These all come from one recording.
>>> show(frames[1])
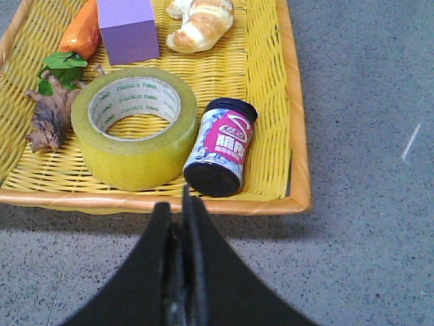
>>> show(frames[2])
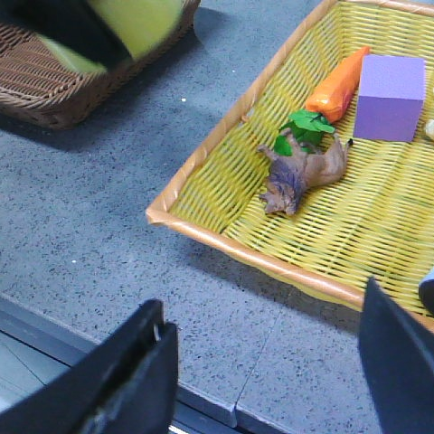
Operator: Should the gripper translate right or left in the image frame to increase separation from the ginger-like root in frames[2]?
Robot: Left
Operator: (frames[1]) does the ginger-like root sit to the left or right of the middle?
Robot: Left
